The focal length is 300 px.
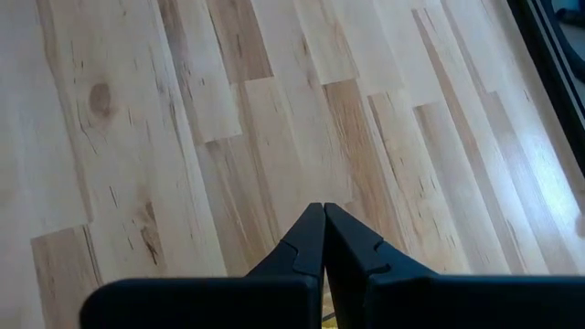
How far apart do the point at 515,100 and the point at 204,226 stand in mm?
368

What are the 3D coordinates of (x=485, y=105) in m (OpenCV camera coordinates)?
(0.213, -0.068, 0.333)

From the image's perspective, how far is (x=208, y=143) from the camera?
0.265 m

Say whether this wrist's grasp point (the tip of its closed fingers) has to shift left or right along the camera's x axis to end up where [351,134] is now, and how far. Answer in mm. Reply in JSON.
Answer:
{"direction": "right", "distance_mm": 42}

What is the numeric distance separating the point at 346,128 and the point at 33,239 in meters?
0.276

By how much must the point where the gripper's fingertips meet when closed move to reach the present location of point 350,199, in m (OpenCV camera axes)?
(0.039, 0.014, 0.171)

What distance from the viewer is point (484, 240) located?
11.81 inches

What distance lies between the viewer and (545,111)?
0.348 m

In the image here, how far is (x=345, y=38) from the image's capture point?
0.314 meters

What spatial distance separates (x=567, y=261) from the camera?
12.36 inches

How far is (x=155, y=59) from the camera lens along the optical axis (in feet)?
0.884

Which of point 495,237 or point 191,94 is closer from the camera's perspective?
point 191,94

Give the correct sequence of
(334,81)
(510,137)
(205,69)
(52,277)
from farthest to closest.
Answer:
(510,137), (334,81), (205,69), (52,277)

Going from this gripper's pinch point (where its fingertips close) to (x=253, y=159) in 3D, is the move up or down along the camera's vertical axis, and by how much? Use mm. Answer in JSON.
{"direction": "up", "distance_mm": 24}

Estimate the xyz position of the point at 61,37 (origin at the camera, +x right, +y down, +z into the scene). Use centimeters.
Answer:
(-20.7, -11.3, 25.7)

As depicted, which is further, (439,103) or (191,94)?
(439,103)

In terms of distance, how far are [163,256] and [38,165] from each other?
12.2cm

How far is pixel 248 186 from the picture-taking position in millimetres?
264

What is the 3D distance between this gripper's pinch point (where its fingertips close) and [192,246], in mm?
175

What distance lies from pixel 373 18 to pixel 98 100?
0.939ft

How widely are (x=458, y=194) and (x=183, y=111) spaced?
0.925 feet

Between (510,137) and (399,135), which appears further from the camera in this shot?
(510,137)

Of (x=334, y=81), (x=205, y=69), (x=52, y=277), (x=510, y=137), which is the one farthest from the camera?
(x=510, y=137)

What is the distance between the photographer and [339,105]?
0.976 feet

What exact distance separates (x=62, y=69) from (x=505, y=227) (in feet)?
1.466

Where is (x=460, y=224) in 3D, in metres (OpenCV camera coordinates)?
(0.164, 0.059, 0.298)

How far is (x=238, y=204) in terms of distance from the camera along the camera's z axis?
0.851 ft
